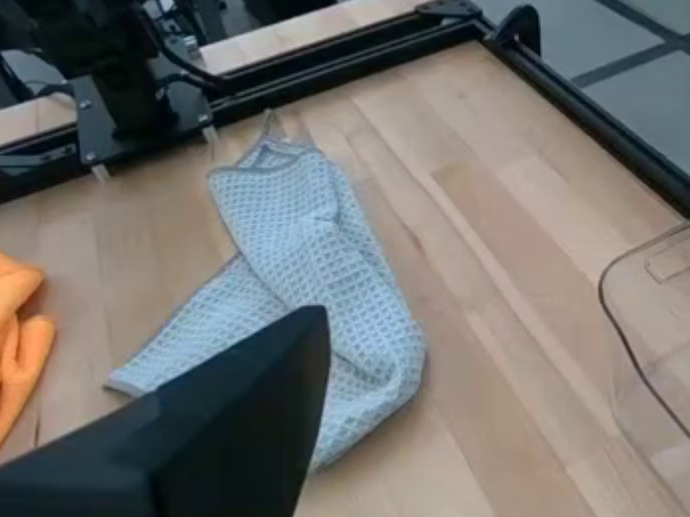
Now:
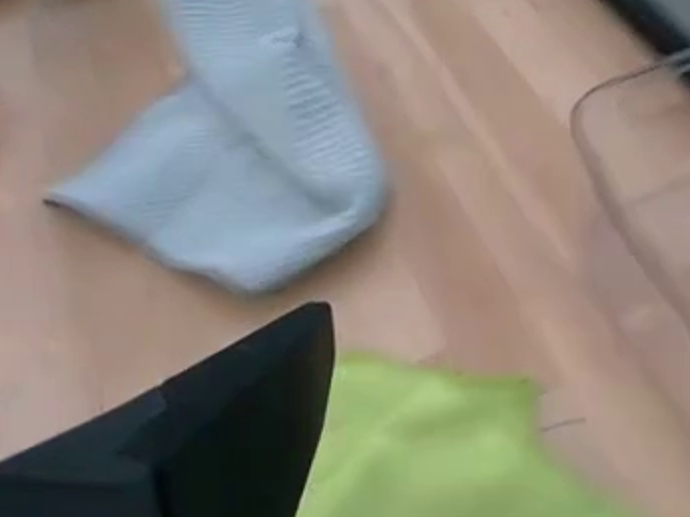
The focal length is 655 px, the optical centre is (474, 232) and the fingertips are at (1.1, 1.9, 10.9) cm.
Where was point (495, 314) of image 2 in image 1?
[541, 481]
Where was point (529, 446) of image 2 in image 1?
out of view
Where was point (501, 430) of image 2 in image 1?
out of view
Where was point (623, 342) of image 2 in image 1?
[672, 505]
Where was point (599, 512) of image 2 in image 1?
out of view
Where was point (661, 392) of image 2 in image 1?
out of view
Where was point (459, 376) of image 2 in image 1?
out of view
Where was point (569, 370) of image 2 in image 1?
out of view
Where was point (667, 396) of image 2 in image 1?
out of view
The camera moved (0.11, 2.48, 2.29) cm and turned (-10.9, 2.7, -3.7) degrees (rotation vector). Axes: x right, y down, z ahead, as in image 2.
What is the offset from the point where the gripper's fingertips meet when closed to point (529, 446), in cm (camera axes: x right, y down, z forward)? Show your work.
In image 1: out of view, so can't triangulate
Estimated depth ≈ 33.1 cm
Right of the camera = (x − centre x) × depth / focal length = (529 − 474) × 33.1 / 655 = 2.8 cm
Down from the camera = (y − centre y) × depth / focal length = (446 − 232) × 33.1 / 655 = 10.8 cm
From the fingertips = (right, down, depth) − fingertips = (2.8, 10.8, 33.1) − (1.1, 1.9, 10.9) = (1.7, 8.9, 22.2) cm
Would the fingertips close on that exact spot? no
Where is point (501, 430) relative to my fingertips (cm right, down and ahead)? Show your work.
In image 1: out of view, so can't triangulate
Estimated depth ≈ 33.5 cm
Right of the camera = (x − centre x) × depth / focal length = (501 − 474) × 33.5 / 655 = 1.4 cm
Down from the camera = (y − centre y) × depth / focal length = (430 − 232) × 33.5 / 655 = 10.1 cm
From the fingertips = (right, down, depth) − fingertips = (1.4, 10.1, 33.5) − (1.1, 1.9, 10.9) = (0.3, 8.2, 22.6) cm
Would the fingertips close on that exact spot? no
